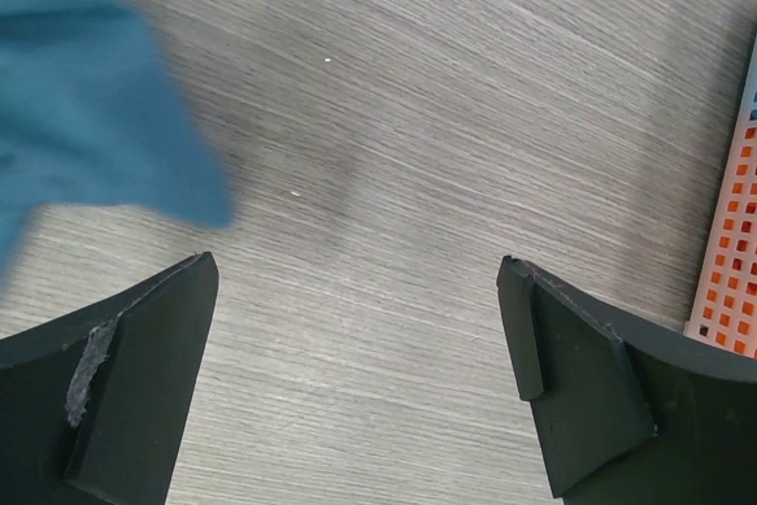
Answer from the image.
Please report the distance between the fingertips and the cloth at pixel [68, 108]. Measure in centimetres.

14.1 centimeters

